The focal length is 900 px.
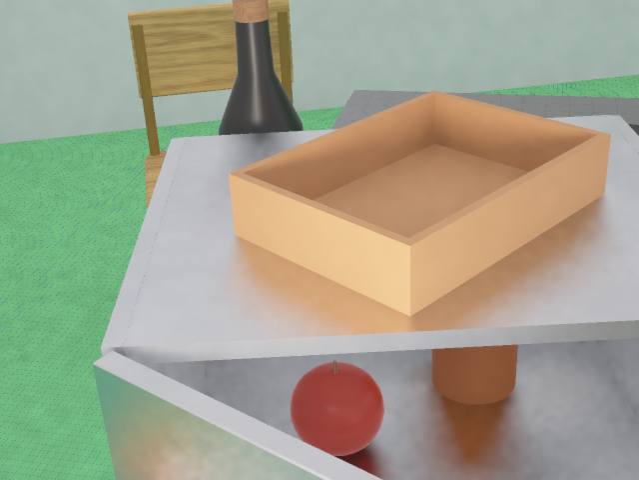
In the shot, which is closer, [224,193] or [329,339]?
[329,339]

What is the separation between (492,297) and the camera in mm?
499

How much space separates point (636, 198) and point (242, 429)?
1.088ft

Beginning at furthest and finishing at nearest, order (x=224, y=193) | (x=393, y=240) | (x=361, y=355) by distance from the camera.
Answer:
(x=361, y=355) → (x=224, y=193) → (x=393, y=240)

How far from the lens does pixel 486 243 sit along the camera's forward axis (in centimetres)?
51.9

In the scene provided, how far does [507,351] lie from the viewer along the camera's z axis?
709mm

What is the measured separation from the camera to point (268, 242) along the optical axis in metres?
0.557

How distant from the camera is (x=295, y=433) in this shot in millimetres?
704

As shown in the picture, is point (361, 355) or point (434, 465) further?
point (361, 355)

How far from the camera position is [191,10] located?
7.680 feet

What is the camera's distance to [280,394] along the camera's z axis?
749 millimetres

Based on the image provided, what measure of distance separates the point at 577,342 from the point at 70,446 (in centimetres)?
161.1

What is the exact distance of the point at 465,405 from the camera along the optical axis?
0.724 m

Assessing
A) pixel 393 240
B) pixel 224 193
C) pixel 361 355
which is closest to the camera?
pixel 393 240

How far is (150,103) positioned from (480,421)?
1.880 metres

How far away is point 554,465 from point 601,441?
47 millimetres

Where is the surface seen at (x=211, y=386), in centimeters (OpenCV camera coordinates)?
(-9.2, 12.4, 76.3)

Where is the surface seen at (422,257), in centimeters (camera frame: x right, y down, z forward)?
(5.5, 0.9, 47.8)

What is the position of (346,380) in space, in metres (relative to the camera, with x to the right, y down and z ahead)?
(0.020, 0.102, 0.655)

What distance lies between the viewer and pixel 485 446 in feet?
2.232

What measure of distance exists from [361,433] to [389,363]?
0.138 m

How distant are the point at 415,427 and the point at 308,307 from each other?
0.805 ft

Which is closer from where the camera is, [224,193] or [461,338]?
[461,338]
